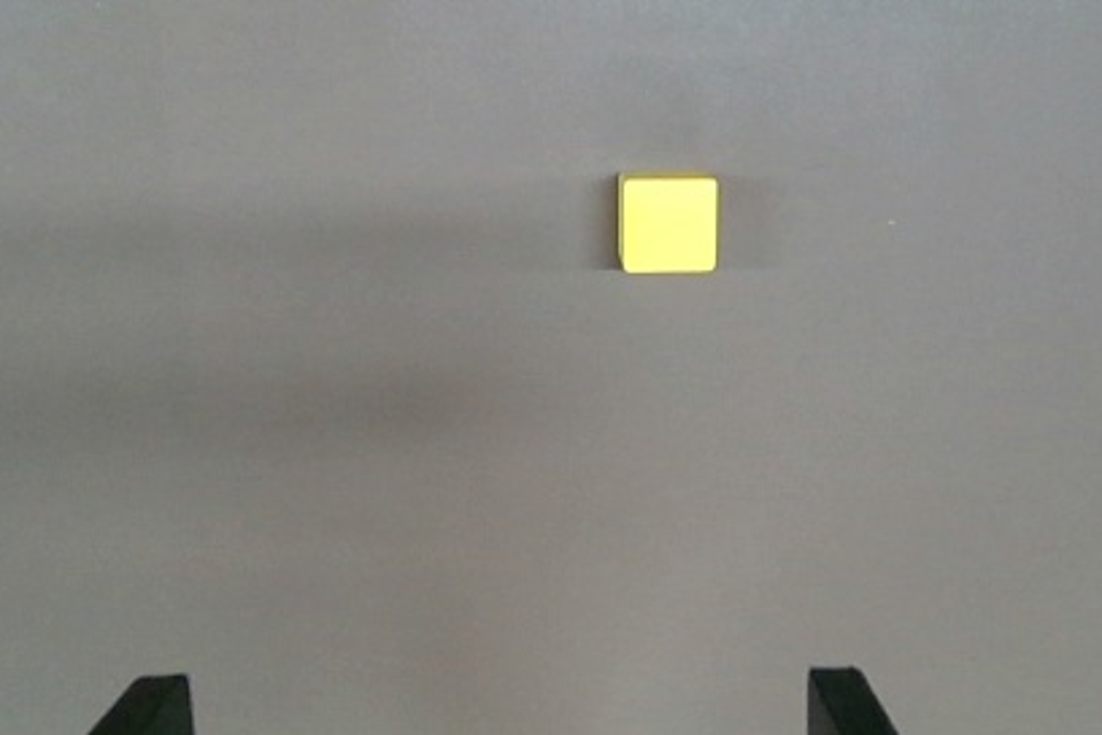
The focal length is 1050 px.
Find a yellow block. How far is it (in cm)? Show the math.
Position in the image: (668, 212)
Edge pixels: (619, 222), (717, 222)
Size in the image = 717 - 619 = 98 px
Real size ≈ 5.1 cm
Distance from the camera = focal length · real size / size in the image = 1050 · 5.1 / 98 = 54.6 cm
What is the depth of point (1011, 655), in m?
0.662
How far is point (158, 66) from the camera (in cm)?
57.7
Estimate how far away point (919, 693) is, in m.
0.669
